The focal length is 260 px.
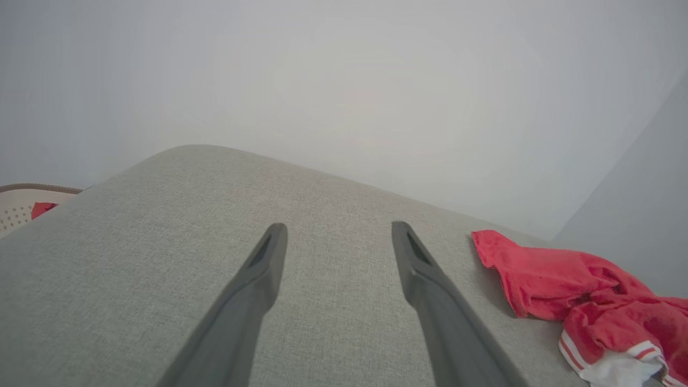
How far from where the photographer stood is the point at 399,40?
523mm

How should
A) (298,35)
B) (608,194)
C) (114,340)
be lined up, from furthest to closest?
(608,194) → (298,35) → (114,340)

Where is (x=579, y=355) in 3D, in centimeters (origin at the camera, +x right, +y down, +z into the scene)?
(22.4, 16.0, 23.6)

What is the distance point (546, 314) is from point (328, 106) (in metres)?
0.513

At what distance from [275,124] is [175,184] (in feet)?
1.031

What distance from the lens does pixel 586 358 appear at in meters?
0.231

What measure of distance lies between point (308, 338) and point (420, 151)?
522 mm

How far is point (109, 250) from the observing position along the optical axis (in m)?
0.238

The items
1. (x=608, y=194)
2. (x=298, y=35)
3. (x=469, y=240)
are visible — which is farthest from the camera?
(x=608, y=194)

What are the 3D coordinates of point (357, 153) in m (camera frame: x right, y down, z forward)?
(0.038, -0.078, 0.646)

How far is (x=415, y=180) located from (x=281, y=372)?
0.560 m

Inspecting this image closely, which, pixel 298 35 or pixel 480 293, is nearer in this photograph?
pixel 480 293

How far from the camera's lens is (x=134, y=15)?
0.507 meters

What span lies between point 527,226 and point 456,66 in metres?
0.498

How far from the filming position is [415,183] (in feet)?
2.232

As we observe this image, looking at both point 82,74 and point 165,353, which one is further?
point 82,74

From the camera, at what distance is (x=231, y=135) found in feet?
2.075

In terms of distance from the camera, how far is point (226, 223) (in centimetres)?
29.4

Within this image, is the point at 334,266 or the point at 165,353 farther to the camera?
the point at 334,266

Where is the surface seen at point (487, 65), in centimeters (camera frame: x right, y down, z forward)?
(30.2, -25.1, 54.2)

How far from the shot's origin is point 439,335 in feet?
0.205

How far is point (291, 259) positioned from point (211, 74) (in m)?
0.489

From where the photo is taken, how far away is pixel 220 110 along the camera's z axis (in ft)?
1.980
